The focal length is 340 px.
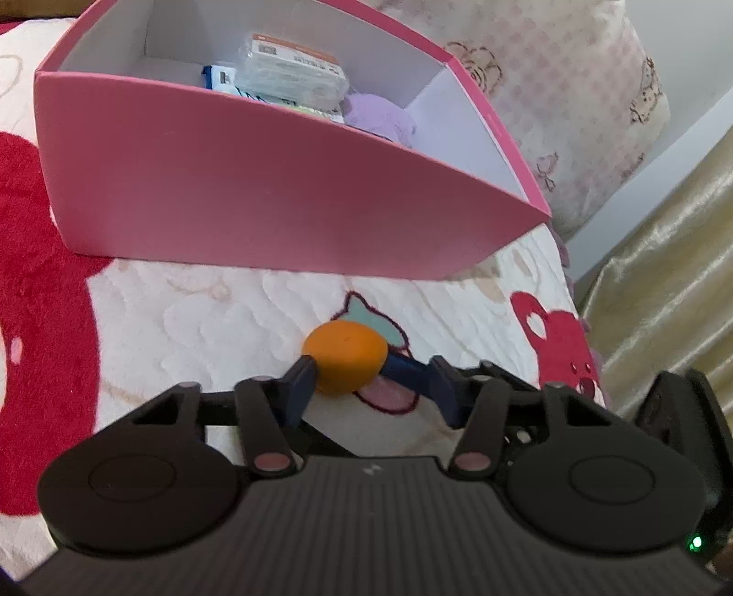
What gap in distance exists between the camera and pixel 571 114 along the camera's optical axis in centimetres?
38.6

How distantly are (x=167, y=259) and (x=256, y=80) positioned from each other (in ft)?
0.490

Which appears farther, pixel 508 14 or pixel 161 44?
pixel 508 14

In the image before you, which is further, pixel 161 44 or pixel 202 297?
pixel 161 44

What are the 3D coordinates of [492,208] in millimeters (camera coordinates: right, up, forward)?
(69, 42, 183)

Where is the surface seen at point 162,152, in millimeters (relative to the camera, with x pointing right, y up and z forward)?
(-71, 45, 95)

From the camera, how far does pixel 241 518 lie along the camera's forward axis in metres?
0.044

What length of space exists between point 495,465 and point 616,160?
2.020ft

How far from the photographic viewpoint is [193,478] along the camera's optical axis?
5.0cm

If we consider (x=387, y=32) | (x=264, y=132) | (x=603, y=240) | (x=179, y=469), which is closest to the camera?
(x=179, y=469)

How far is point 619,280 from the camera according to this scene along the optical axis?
0.572 m

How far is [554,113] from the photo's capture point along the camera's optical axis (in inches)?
15.18

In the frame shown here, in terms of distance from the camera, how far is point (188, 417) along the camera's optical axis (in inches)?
2.82

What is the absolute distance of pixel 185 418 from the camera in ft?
0.233

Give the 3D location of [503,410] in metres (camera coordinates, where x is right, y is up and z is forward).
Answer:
(0.034, -0.033, 0.079)

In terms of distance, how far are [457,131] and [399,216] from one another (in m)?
0.161

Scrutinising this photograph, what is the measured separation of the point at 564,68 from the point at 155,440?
51.6 cm

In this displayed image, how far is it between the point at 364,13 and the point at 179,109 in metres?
0.231

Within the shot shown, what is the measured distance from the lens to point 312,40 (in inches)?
9.38

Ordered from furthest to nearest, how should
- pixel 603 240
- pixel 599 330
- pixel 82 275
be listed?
pixel 603 240, pixel 599 330, pixel 82 275

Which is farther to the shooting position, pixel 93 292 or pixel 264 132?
pixel 93 292

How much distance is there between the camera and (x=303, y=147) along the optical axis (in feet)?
0.372

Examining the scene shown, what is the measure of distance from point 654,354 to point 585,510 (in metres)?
0.783
